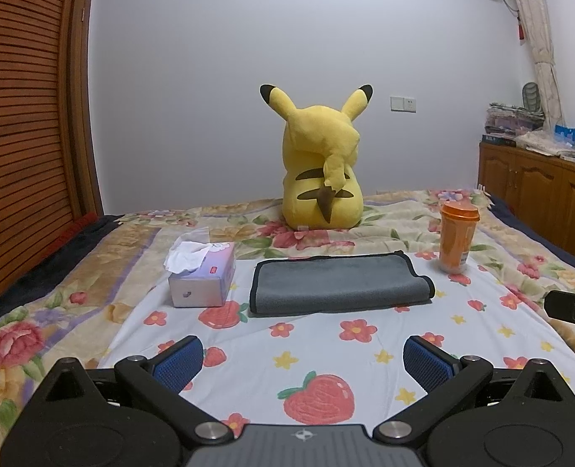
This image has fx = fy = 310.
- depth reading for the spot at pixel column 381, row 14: 1.50 meters
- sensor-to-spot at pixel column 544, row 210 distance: 1.22 meters
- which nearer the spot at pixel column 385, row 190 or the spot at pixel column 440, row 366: The spot at pixel column 440, row 366
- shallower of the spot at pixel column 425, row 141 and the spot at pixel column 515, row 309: The spot at pixel column 515, row 309
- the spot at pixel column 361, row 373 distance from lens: 0.33 meters
